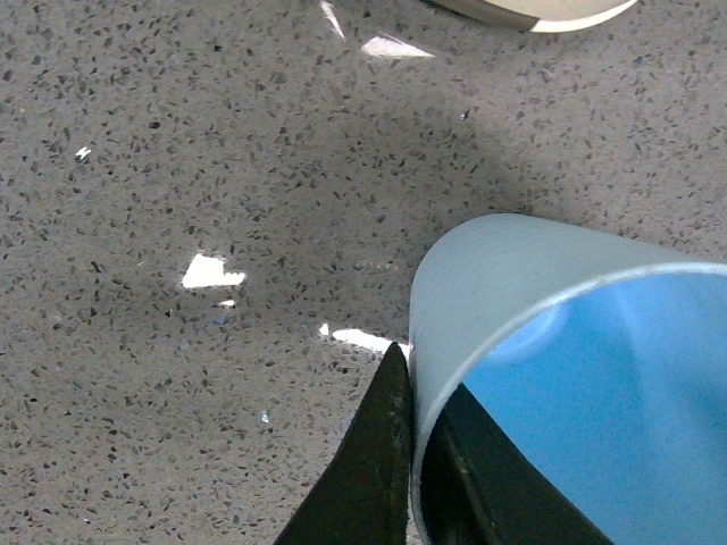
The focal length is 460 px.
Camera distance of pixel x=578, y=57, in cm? 14.9
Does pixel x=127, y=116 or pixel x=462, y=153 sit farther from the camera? pixel x=462, y=153
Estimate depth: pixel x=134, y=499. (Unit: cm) 15.1
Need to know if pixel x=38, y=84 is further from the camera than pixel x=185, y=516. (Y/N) N
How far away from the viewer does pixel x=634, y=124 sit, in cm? 15.7
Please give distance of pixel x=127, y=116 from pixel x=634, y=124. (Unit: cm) 16.4
